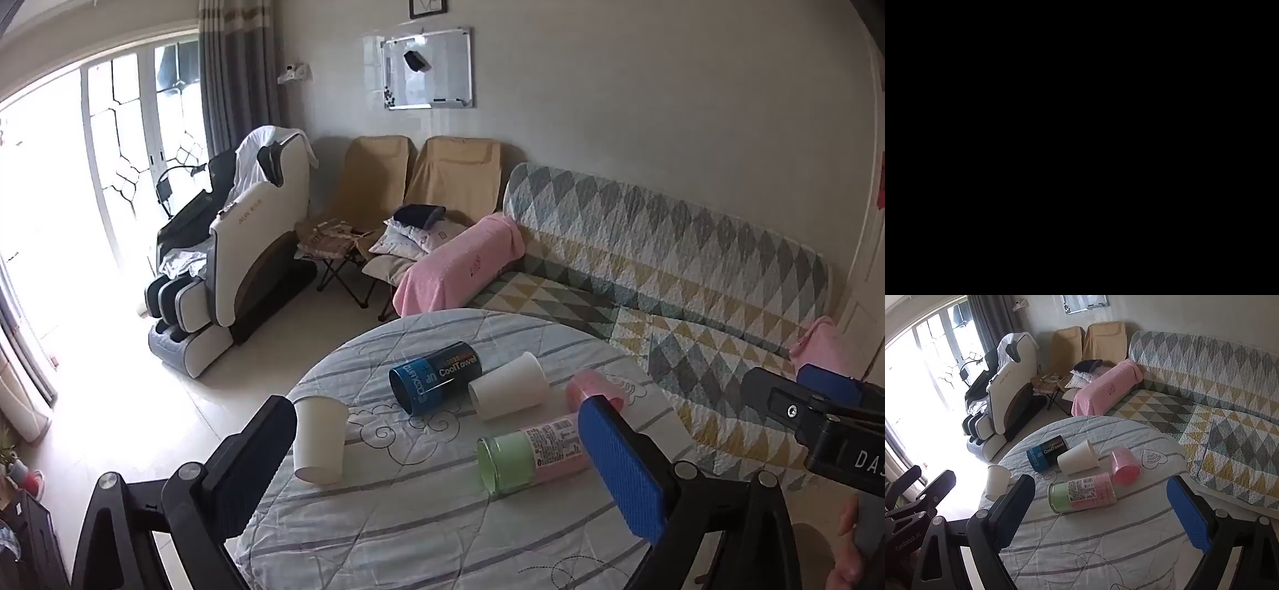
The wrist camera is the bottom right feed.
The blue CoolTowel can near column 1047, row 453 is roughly 0.067 meters across.
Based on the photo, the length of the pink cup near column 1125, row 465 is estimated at 0.087 meters.
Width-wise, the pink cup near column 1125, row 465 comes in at 0.058 meters.
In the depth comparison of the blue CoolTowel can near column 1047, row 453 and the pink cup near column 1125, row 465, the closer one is the pink cup.
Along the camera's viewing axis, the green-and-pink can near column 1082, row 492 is 0.322 meters out.
